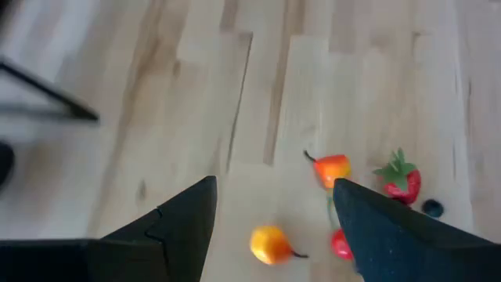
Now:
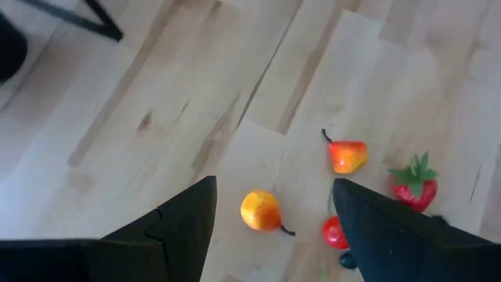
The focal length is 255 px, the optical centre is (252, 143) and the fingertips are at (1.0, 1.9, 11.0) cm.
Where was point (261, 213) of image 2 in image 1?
[270, 248]
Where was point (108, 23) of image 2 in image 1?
[82, 112]
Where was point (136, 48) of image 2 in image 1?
[114, 124]
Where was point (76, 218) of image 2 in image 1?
out of view
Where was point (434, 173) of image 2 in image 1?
[412, 166]
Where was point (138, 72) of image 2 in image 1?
[123, 146]
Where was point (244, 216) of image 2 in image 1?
[256, 255]
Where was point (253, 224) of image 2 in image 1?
[266, 260]
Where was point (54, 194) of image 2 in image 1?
out of view
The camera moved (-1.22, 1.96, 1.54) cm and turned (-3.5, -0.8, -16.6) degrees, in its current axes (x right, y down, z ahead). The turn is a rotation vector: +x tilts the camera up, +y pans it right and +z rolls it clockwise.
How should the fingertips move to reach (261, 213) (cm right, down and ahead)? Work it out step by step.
In image 1: (270, 248)
Lens distortion: small
Corrected for the turn = (270, 248) rotated by (3.5, 0.8, 16.6) degrees = (245, 232)
Disparity in y = 232 - 213 = 19 px
Pixels from centre = 232 - 143 = 89 px
Depth = (focal length * move down - pixels from centre * move ahead) / disparity = (255 * 1.96 - 89 * 1.54) / 19 = (499.8 - 137.06) / 19 = 362.74 / 19 = 19.1 cm
Right of the camera = (x - centre x) * depth / focal length = (261 - 252) * 19.1 / 255 = 0.7 cm
Down from the camera = (y - centre y) * depth / focal length = (213 - 143) * 19.1 / 255 = 5.2 cm
From the fingertips = (right, down, depth) - fingertips = (0.7, 5.2, 19.1) - (1.0, 1.9, 11.0) = (-0.3, 3.3, 8.1) cm
Between the fingers? no
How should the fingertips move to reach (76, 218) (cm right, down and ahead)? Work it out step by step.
In image 1: out of view, so can't triangulate
Depth: about 22.2 cm
Right of the camera: about -15.6 cm
Down from the camera: about 6.6 cm
From the fingertips = (right, down, depth) - fingertips = (-15.6, 6.6, 22.2) - (1.0, 1.9, 11.0) = (-16.6, 4.7, 11.2) cm
Between the fingers? no
